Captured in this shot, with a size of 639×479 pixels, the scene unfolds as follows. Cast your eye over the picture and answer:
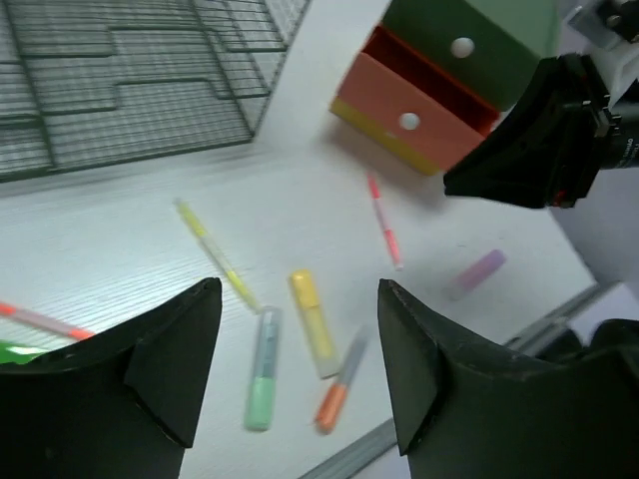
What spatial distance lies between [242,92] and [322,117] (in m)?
0.119

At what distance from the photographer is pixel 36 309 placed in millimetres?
344

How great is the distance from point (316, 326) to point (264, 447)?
0.127 m

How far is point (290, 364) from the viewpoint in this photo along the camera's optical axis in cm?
40.6

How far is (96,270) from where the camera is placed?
375mm

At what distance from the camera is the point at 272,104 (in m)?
0.544

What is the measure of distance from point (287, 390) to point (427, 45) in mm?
407

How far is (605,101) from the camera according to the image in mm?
251

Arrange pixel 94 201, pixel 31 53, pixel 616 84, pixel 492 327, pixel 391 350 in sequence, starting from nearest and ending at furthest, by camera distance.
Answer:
pixel 391 350, pixel 616 84, pixel 94 201, pixel 31 53, pixel 492 327

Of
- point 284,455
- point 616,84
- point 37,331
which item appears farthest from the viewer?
point 284,455

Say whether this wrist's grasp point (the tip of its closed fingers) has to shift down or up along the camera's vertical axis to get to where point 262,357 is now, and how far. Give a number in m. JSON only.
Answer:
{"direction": "down", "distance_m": 0.097}

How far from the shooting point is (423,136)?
470mm

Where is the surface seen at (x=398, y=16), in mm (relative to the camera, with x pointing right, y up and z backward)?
(96, 251, -430)

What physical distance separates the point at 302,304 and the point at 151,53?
0.377 meters

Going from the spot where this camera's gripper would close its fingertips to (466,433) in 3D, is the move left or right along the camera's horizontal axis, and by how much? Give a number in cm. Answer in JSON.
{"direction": "right", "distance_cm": 3.1}

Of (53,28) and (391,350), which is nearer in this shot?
(391,350)

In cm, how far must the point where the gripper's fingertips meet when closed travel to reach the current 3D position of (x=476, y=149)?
24.7

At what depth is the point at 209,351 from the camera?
0.133 meters

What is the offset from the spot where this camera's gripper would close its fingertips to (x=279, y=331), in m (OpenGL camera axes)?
(-0.029, -0.076, -0.264)

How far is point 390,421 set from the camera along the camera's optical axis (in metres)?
0.422

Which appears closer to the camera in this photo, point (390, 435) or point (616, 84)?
point (616, 84)

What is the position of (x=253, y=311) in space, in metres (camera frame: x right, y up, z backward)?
(-0.062, -0.072, -0.414)

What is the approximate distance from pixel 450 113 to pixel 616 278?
1.595 ft

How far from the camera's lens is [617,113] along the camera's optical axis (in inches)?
10.20

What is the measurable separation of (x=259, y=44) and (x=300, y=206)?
27.5 centimetres

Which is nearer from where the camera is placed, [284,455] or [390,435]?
[284,455]

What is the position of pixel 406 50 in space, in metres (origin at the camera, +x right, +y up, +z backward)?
(0.114, 0.231, -0.467)
